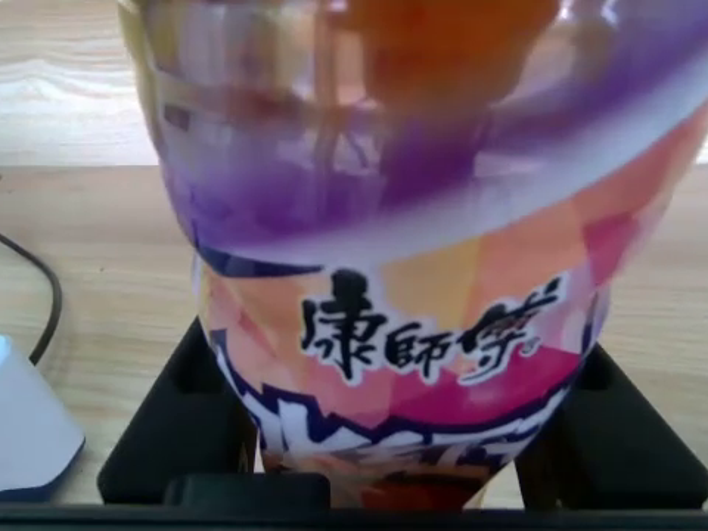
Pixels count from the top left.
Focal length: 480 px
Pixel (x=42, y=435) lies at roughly 17.4 centimeters from the camera.
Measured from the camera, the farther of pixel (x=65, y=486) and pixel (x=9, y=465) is pixel (x=65, y=486).
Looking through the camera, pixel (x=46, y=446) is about 17.6 centimeters away.
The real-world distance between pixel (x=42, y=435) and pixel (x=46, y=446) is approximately 0.5 centimeters.
